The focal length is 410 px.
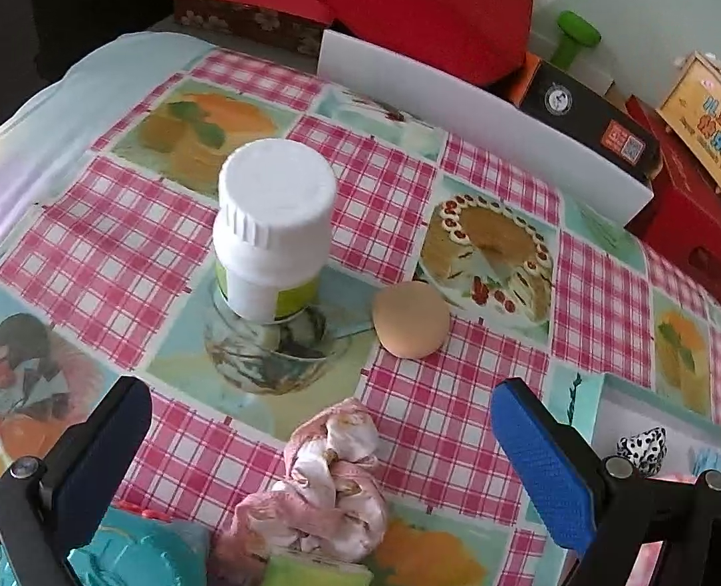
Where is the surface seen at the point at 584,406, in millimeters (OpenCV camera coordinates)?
(154, 79, 243)

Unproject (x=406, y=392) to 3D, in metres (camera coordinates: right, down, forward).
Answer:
(0.028, 0.059, 0.239)

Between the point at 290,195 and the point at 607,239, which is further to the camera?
the point at 607,239

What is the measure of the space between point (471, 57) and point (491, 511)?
0.382 meters

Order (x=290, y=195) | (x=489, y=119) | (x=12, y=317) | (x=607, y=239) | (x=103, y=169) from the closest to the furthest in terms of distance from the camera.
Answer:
(x=290, y=195) → (x=12, y=317) → (x=103, y=169) → (x=607, y=239) → (x=489, y=119)

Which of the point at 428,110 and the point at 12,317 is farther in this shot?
the point at 428,110

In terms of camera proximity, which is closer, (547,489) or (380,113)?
(547,489)

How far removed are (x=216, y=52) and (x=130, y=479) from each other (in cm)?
38.3

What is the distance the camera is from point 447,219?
308 mm

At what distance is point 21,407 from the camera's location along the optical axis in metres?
0.167

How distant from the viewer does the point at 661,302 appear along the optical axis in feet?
1.091

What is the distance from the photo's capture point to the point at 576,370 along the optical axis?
27.3 cm

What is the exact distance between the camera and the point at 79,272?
21.4cm

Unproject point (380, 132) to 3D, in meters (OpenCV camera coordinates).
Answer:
(0.019, -0.137, 0.333)

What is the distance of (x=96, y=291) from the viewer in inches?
8.42

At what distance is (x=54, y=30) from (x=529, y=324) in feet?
2.224

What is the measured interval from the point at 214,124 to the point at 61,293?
0.591 feet

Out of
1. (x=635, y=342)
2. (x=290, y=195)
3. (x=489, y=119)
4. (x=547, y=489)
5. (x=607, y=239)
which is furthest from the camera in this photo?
(x=489, y=119)

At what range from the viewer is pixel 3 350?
17.5 cm

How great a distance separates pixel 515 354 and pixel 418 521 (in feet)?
0.426

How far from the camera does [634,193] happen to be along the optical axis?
377 millimetres

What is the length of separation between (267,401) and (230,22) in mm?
549

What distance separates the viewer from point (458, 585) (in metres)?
0.188
